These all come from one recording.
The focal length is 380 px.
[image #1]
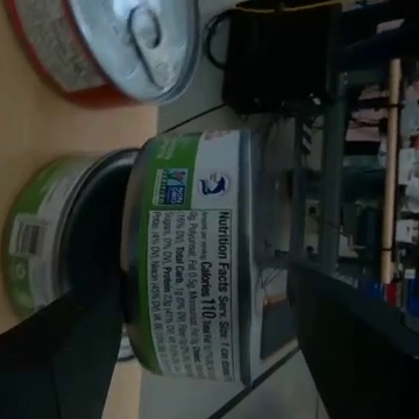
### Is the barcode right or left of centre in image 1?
left

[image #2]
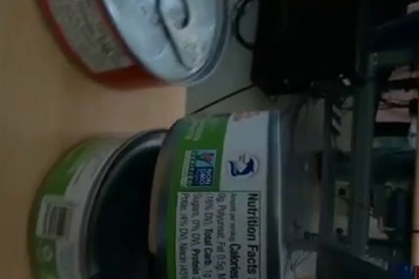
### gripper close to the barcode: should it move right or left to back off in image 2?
right

